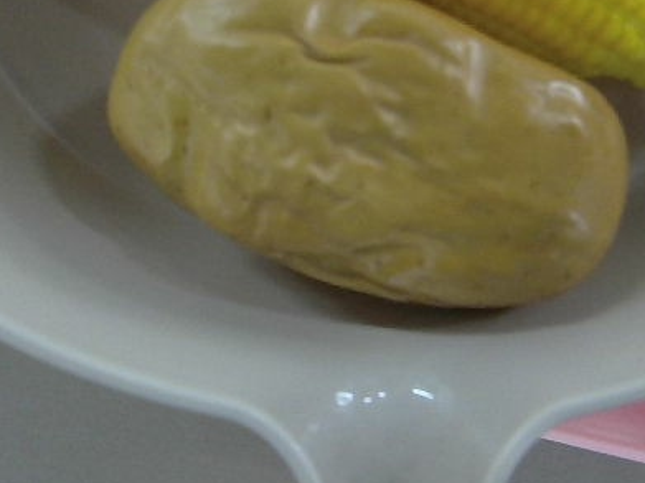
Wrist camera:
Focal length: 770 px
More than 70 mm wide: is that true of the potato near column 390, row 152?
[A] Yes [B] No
B
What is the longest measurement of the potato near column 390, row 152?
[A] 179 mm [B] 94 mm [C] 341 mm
B
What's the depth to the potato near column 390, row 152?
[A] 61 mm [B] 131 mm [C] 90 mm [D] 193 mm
B
